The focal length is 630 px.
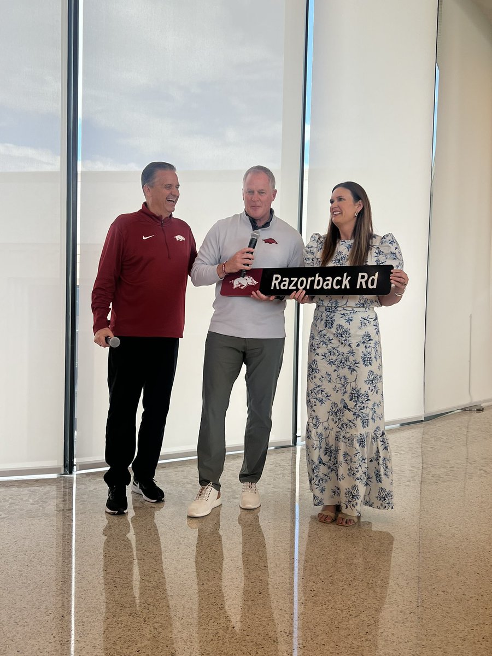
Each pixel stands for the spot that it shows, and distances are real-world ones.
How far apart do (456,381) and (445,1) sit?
9.91 feet

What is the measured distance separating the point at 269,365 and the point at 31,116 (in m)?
1.74

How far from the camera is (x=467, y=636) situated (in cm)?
176

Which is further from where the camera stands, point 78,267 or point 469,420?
point 469,420

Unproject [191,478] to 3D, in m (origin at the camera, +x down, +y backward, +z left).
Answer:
(0.79, -3.30, 0.29)

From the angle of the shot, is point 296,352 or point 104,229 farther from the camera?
point 296,352

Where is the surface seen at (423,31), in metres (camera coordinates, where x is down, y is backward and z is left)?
(-2.20, -4.69, -1.32)

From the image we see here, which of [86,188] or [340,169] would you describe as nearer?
[86,188]

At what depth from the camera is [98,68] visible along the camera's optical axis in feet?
10.7

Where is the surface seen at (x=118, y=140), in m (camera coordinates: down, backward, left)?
(-1.00, -3.37, 0.68)

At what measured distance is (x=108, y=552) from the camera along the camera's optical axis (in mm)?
2295

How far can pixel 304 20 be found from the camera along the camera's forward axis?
3990 millimetres

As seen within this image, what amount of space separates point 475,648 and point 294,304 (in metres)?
2.60

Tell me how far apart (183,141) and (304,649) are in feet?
9.01

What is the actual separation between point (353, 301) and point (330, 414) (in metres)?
0.48

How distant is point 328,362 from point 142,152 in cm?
165

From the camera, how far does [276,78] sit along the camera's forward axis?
3.89 m

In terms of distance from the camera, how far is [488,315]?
5754mm

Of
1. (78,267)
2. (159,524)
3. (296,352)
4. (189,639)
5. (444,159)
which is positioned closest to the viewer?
(189,639)

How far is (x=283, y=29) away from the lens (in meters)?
3.90

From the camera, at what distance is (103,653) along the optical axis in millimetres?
1630

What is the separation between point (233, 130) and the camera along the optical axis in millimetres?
3742

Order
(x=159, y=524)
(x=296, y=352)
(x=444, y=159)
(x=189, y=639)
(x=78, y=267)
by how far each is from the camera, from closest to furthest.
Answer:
(x=189, y=639) → (x=159, y=524) → (x=78, y=267) → (x=296, y=352) → (x=444, y=159)
